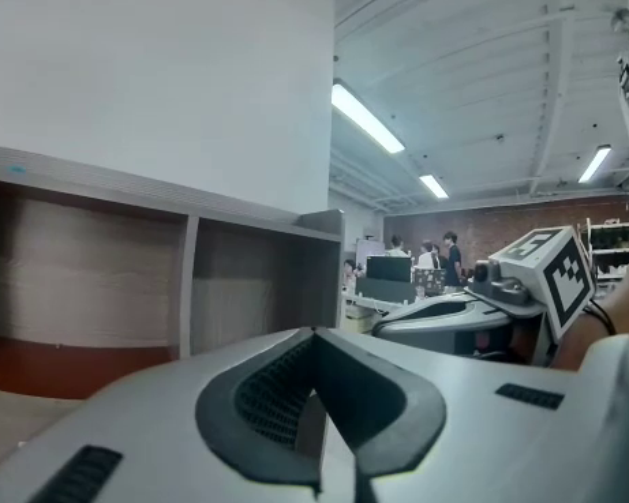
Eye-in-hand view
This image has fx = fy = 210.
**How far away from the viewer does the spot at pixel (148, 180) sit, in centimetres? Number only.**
25.5

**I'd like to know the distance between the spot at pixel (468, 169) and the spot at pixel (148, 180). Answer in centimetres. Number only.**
433.4

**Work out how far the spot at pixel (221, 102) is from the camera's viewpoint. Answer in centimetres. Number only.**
32.7

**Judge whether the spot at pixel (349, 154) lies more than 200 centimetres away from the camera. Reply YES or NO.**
YES

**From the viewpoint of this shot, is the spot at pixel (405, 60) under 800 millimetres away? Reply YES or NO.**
NO

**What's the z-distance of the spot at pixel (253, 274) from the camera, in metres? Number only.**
0.400

